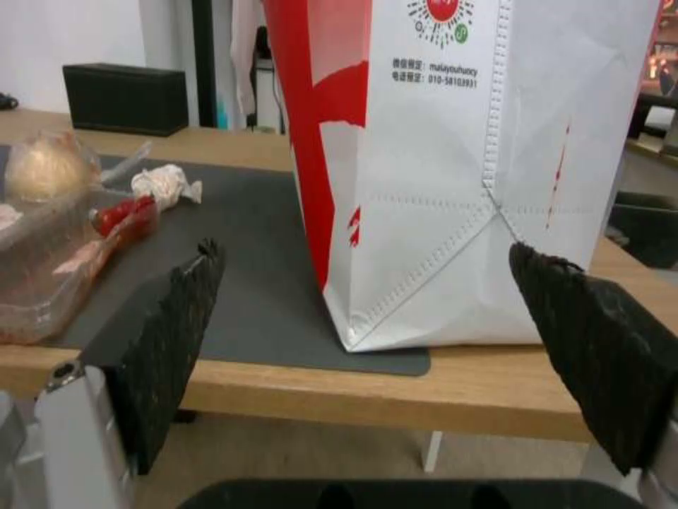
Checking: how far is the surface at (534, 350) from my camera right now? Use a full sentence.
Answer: Relative to the camera, the surface at (534, 350) sits at a depth of 31.0 cm.
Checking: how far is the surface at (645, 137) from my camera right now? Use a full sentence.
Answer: Relative to the camera, the surface at (645, 137) sits at a depth of 120.6 cm.
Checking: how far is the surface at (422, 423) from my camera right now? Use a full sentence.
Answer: Relative to the camera, the surface at (422, 423) sits at a depth of 26.7 cm.
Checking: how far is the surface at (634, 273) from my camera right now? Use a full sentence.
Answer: Relative to the camera, the surface at (634, 273) sits at a depth of 42.0 cm.
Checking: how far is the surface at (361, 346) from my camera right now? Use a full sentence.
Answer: Relative to the camera, the surface at (361, 346) sits at a depth of 28.2 cm.
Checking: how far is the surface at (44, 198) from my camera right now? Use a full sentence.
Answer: Relative to the camera, the surface at (44, 198) sits at a depth of 41.3 cm.
